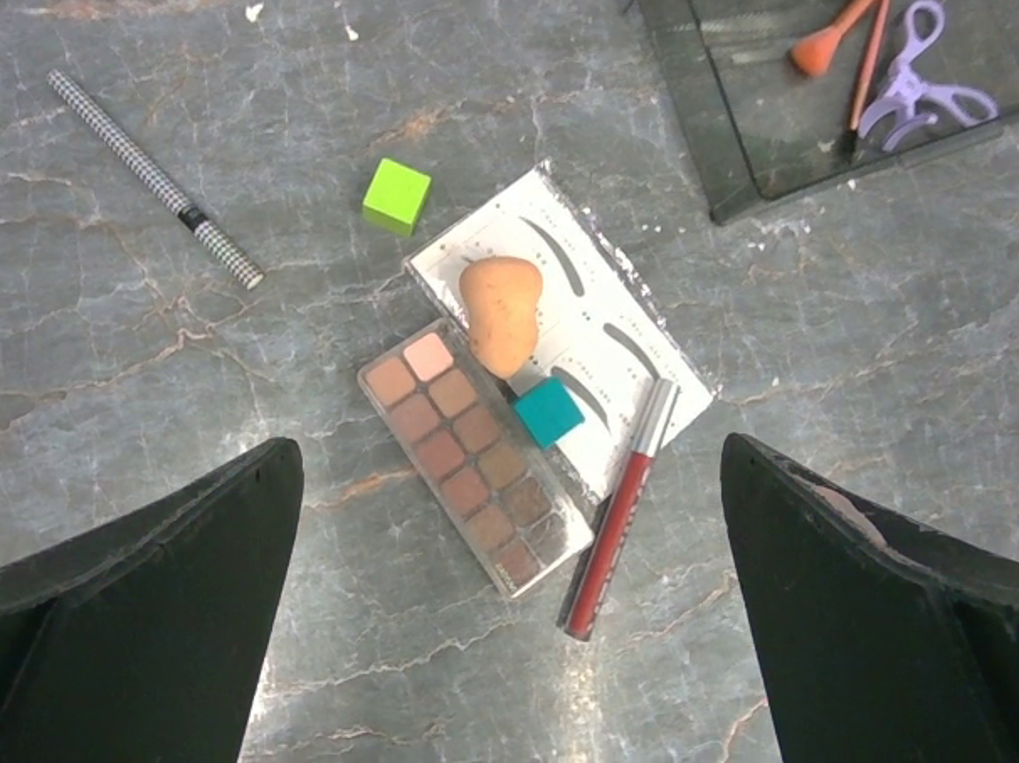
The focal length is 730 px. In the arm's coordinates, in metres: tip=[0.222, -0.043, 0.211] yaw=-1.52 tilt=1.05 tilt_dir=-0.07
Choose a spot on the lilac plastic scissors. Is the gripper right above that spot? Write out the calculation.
Lilac plastic scissors: pixel (908, 89)
Spot straight below the gripper: (427, 465)
Error right in the picture ≈ 0.263 m
Error up in the picture ≈ 0.205 m
Picture right, in the arm's axes = (cos(yaw), sin(yaw)) = (cos(-1.52), sin(-1.52)) = (0.051, -0.999)
Picture up, in the arm's axes = (-sin(yaw), cos(yaw)) = (0.999, 0.051)
Move = error right * picture right + error up * picture up = 0.263 * (0.051, -0.999) + 0.205 * (0.999, 0.051) = (0.218, -0.252) m
Goal = tip + move = (0.222, -0.043) + (0.218, -0.252) = (0.440, -0.295) m
Distance to move = sqrt(0.218^2 + (-0.252)^2) = 0.333 m
Lined up (within 0.02 m)? 0.333 >= 0.02, so no
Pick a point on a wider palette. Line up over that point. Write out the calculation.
Wider palette: pixel (434, 394)
Spot straight below the gripper: (427, 465)
Error right in the picture ≈ 0.003 m
Error up in the picture ≈ 0.033 m
Picture right, in the arm's axes = (cos(yaw), sin(yaw)) = (cos(-1.52), sin(-1.52)) = (0.051, -0.999)
Picture up, in the arm's axes = (-sin(yaw), cos(yaw)) = (0.999, 0.051)
Move = error right * picture right + error up * picture up = 0.003 * (0.051, -0.999) + 0.033 * (0.999, 0.051) = (0.033, -0.001) m
Goal = tip + move = (0.222, -0.043) + (0.033, -0.001) = (0.255, -0.044) m
Distance to move = sqrt(0.033^2 + (-0.001)^2) = 0.033 m
Lined up to begin with (within 0.02 m)? 0.033 >= 0.02, so no
